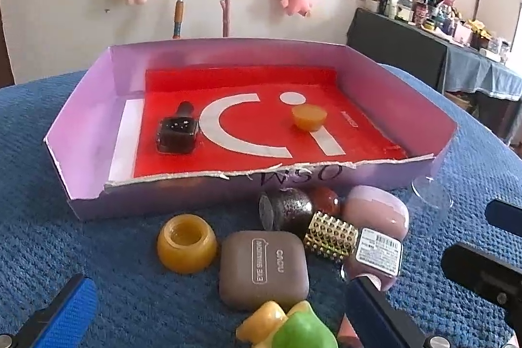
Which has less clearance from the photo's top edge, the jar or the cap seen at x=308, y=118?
the cap
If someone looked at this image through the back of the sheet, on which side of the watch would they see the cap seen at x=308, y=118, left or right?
left
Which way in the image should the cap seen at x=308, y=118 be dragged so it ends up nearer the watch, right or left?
left
